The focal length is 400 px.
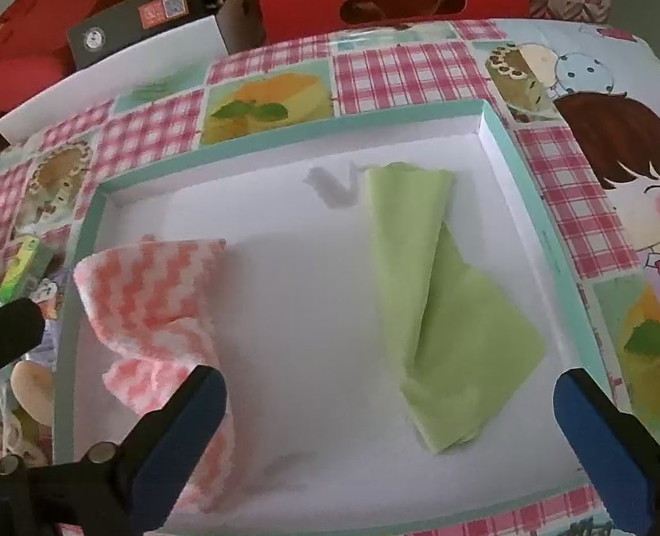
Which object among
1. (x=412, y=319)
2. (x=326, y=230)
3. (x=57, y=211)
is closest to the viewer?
(x=412, y=319)

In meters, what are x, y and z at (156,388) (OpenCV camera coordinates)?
(-0.088, 0.060, 0.177)

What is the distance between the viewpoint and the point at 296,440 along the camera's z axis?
0.600 feet

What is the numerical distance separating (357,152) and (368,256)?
81 millimetres

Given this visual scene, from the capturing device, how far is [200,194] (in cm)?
26.9

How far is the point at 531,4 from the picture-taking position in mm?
422

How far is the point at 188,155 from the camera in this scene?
0.836ft

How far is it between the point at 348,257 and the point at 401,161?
0.079m

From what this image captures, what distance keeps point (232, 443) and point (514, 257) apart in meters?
0.181

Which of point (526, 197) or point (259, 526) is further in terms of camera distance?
point (526, 197)

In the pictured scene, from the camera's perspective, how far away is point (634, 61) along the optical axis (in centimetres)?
25.9

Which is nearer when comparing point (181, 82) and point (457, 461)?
point (457, 461)

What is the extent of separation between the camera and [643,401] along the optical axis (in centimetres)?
14.9

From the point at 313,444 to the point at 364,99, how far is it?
0.247 m

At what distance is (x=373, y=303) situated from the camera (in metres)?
0.208

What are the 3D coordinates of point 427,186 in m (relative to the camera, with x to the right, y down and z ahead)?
(0.060, -0.051, 0.235)

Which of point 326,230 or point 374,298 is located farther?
point 326,230

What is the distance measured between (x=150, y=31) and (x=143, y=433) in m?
0.455

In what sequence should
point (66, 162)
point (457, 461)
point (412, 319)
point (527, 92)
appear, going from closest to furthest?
point (457, 461) < point (412, 319) < point (527, 92) < point (66, 162)

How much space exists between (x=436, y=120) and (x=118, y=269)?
0.699 ft

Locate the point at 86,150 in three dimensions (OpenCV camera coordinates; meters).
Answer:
(-0.258, -0.117, 0.339)

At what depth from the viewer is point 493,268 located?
0.204 m

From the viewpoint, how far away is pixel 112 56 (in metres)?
0.371
